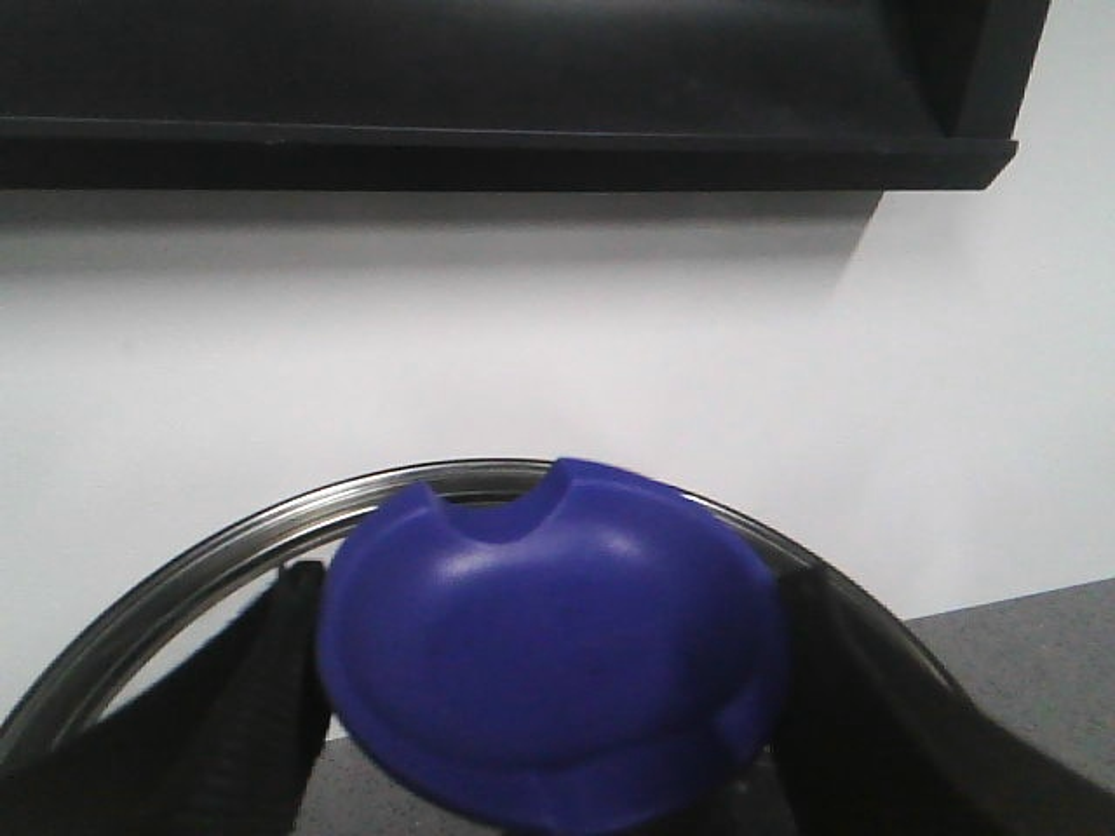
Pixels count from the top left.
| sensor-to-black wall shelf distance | 30.3 cm |
